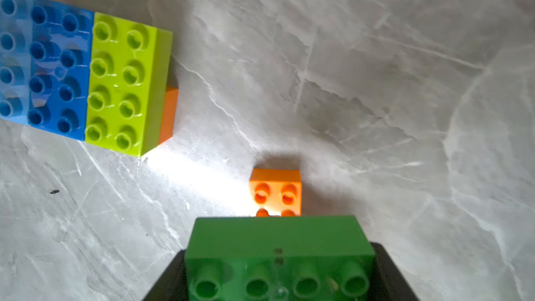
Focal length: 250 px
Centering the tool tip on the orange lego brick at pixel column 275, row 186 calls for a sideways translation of 7 mm right.
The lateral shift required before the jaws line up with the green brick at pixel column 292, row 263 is 9 mm right.
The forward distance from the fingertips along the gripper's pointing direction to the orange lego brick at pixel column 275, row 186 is 58 mm.
